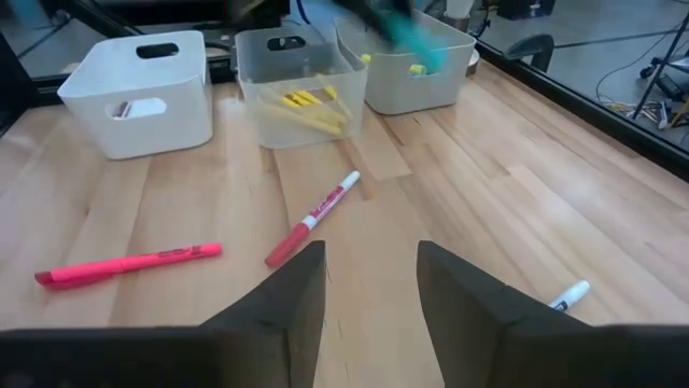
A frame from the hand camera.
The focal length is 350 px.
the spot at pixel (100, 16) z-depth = 46.3 centimeters
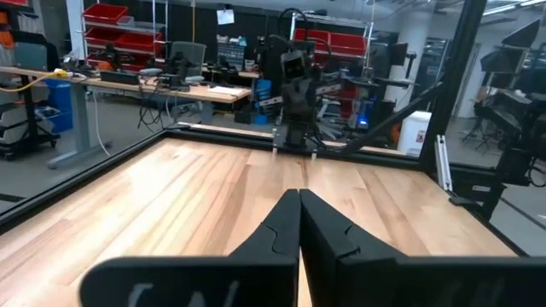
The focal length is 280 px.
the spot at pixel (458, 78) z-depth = 66.6 centimeters
